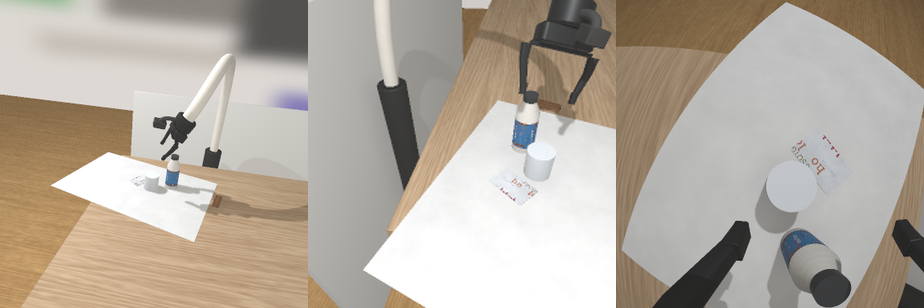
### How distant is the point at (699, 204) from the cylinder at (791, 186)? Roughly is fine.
0.14 meters

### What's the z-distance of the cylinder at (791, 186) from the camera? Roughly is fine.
0.20 meters

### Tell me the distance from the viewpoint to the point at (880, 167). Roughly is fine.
0.27 meters

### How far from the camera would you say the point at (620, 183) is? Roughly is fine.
0.25 meters

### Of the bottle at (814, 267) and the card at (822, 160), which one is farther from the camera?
the card

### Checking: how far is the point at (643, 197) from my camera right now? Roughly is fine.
0.25 meters

